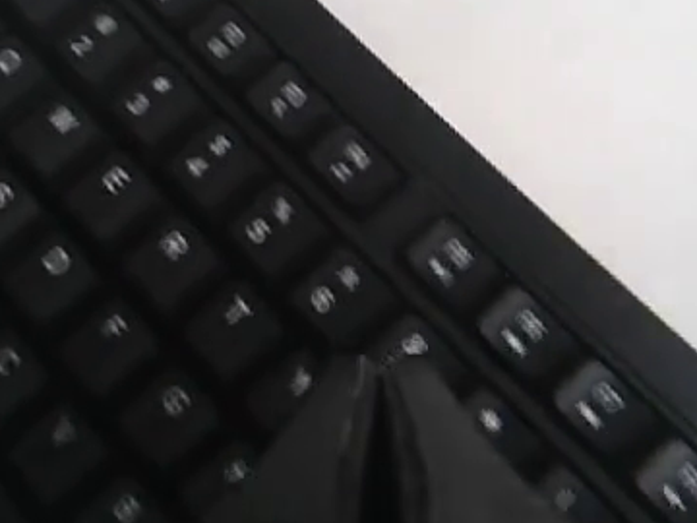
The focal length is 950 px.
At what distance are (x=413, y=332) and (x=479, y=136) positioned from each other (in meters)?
0.052

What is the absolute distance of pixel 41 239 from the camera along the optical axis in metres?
0.188

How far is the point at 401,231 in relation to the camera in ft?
0.592

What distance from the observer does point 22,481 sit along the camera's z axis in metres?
0.179

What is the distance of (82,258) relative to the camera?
0.186 metres

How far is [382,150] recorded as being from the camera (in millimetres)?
184

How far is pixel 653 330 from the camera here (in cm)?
17.1

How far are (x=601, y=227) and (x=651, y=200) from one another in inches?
0.50

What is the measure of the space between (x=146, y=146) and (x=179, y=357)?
1.69 inches

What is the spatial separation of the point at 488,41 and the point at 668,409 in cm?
8.8

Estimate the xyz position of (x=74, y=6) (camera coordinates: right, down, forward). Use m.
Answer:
(-0.057, -0.053, 0.198)

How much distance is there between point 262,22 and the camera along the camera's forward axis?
0.194m

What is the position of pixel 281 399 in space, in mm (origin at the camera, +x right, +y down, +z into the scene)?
(-12, 25, 175)

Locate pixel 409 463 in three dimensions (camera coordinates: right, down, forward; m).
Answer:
(0.006, 0.019, 0.090)

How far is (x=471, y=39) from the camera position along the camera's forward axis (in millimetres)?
208

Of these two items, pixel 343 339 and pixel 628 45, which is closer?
pixel 343 339

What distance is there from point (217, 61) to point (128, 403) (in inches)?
2.72

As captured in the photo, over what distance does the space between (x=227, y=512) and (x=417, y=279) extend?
0.101 metres

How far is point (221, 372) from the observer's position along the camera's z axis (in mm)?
177

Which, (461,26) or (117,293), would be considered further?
(461,26)

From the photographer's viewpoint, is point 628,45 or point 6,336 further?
point 628,45
